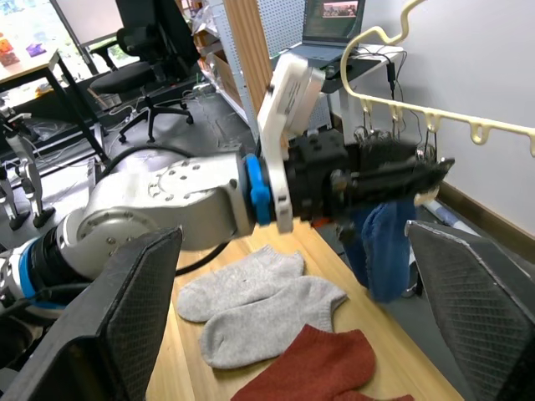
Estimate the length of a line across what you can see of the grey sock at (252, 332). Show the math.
True size ≈ 18.0 cm
Opposite edges: (203, 355), (342, 291)
Apparent size = sqrt((342 - 203)^2 + (355 - 291)^2) = 153 px
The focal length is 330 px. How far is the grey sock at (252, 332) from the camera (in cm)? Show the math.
Depth = focal length * true size / apparent size = 330 * 18.0 / 153 = 38.8 cm
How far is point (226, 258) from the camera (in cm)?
49.7
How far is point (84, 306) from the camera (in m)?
0.06
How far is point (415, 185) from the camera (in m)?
0.23
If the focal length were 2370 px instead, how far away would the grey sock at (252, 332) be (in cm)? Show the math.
Depth = focal length * true size / apparent size = 2370 * 18.0 / 153 = 278.8 cm
